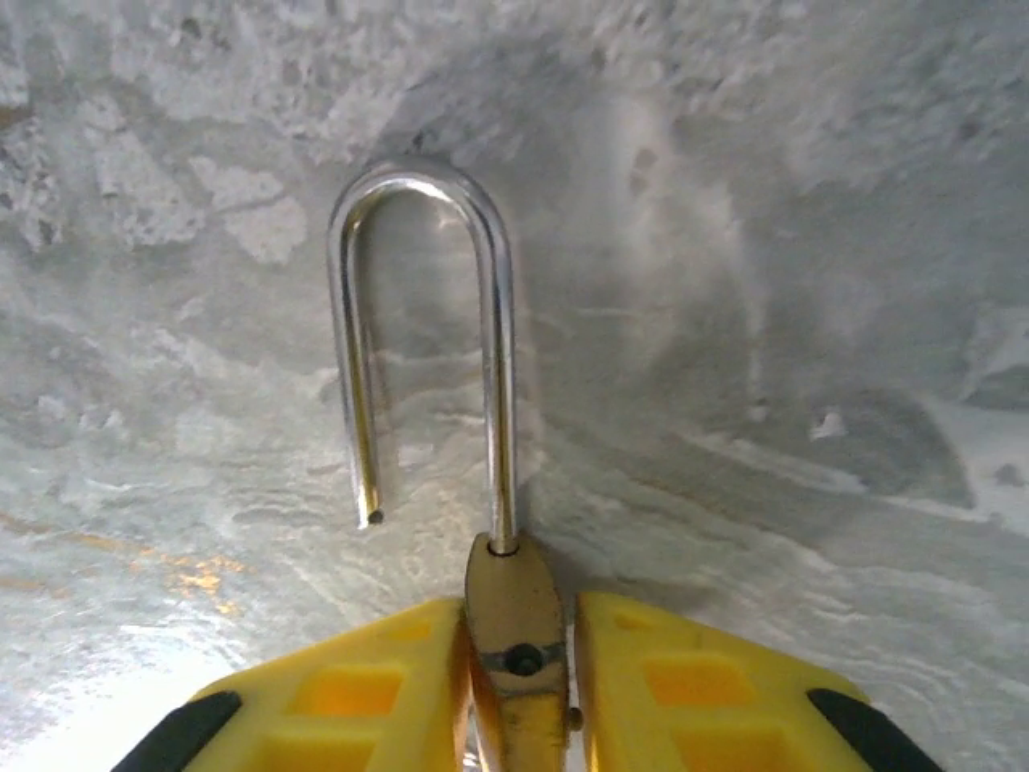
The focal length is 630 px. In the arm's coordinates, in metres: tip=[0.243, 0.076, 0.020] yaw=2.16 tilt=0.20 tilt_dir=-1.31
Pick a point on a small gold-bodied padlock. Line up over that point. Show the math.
Small gold-bodied padlock: pixel (515, 597)
Spot straight below the gripper: (524, 624)
Offset right in the image: about -0.001 m
Offset up in the image: about 0.010 m
Image right, in the arm's axes = (cos(yaw), sin(yaw)) = (cos(2.16), sin(2.16)) = (-0.556, 0.831)
Image up, in the arm's axes = (-sin(yaw), cos(yaw)) = (-0.831, -0.556)
Move = offset right * image right + offset up * image up = -0.001 * (-0.556, 0.831) + 0.010 * (-0.831, -0.556) = (-0.008, -0.006) m
Goal = tip + move = (0.243, 0.076) + (-0.008, -0.006) = (0.235, 0.070) m
Length of the move = sqrt((-0.008)^2 + (-0.006)^2) = 0.010 m
Lined up before the move (within 0.02 m)? 0.010 < 0.02, so yes
